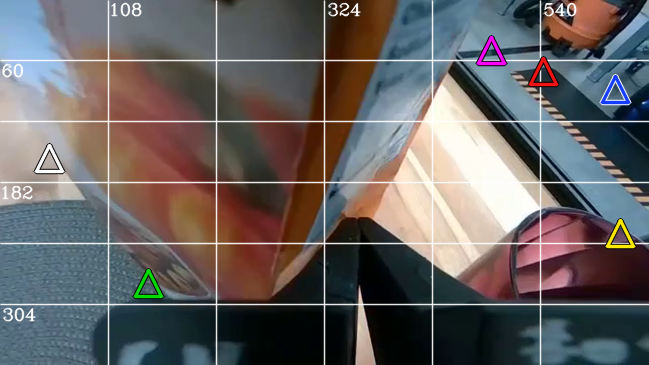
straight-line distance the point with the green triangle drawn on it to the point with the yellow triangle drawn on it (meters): 0.28
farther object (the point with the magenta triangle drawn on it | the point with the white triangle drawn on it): point with the magenta triangle drawn on it
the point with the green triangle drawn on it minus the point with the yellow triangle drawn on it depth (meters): 0.08
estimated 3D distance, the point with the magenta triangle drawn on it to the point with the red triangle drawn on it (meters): 0.42
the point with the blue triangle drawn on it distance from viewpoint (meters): 2.51
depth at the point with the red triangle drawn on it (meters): 2.40
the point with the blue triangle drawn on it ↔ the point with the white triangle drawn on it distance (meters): 3.41
